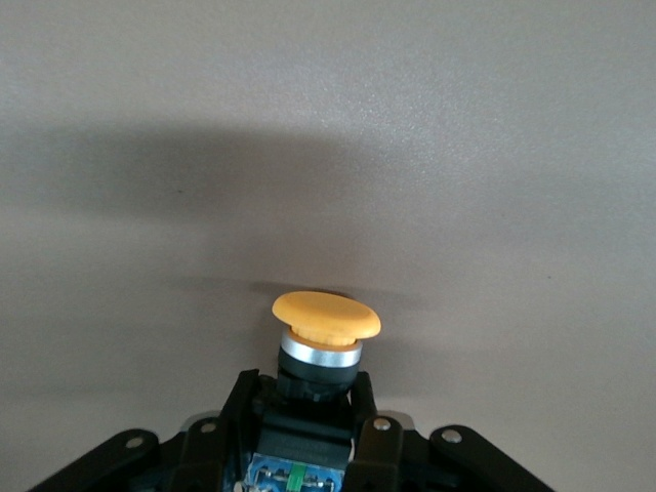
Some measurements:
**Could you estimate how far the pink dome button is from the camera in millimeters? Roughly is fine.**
pink dome button not found

**how far away is the spot at (51, 201) from the spot at (250, 440)
(Unit: millimeters) Roughly is fine.**
113

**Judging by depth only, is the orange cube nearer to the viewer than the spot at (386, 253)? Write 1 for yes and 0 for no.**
not in the image

**I need to know which is nearer the camera, the spot at (255, 276) or the button.**
button

**From where this photo was taken, how far away is the spot at (197, 474) in millimeters? Roughly is fine.**
88

